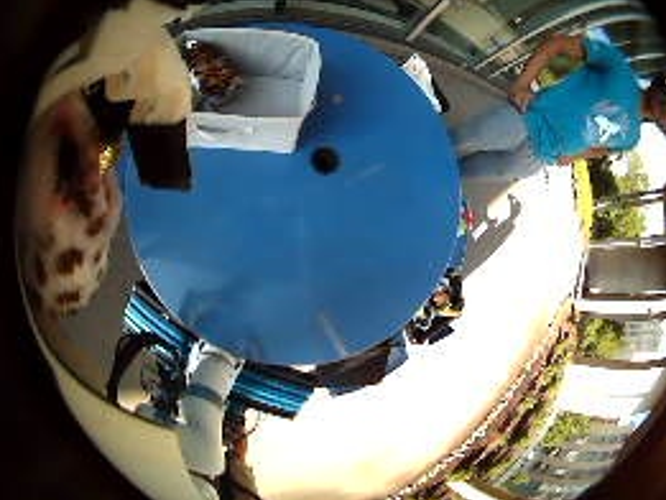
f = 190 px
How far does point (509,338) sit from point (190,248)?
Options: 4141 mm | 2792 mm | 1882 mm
4141 mm
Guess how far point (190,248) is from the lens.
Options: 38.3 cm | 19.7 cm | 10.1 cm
38.3 cm
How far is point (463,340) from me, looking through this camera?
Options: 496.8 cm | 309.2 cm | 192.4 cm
192.4 cm
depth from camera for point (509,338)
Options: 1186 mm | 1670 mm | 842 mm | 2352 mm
2352 mm
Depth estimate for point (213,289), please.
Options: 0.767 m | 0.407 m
0.407 m
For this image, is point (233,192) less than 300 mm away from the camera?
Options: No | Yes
No
